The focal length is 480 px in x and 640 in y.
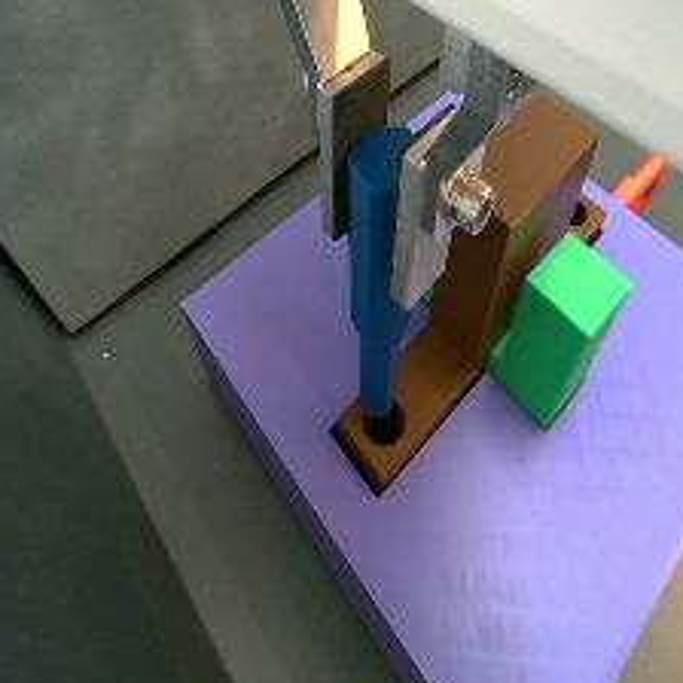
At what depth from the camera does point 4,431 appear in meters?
0.200

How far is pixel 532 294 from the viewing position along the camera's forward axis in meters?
0.190

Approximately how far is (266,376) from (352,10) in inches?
5.49

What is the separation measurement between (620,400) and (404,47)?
304 mm

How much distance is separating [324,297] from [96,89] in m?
0.193

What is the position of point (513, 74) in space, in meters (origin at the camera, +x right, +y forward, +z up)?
(0.034, 0.094, 0.040)

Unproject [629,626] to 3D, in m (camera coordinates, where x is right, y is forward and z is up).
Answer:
(0.112, 0.181, -0.083)

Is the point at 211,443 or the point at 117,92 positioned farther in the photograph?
the point at 117,92

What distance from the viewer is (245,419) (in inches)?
10.06

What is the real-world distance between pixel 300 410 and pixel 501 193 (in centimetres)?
11.6

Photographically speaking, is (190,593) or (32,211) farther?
(32,211)

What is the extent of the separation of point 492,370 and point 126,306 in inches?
9.66

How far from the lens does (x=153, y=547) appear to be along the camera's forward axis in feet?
0.811

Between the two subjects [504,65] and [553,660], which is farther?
[553,660]

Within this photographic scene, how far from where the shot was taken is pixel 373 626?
21.4cm

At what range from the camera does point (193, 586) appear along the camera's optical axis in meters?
0.246

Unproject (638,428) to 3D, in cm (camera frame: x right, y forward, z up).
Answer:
(13.8, 21.8, -3.0)

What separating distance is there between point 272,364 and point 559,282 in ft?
0.442

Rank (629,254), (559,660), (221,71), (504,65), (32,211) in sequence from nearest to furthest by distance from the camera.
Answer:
(504,65), (559,660), (629,254), (32,211), (221,71)

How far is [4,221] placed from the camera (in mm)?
295

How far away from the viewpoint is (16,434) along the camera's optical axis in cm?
20.6

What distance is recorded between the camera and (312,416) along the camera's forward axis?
0.227m

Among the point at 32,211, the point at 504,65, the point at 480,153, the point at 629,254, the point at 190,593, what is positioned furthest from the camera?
the point at 32,211
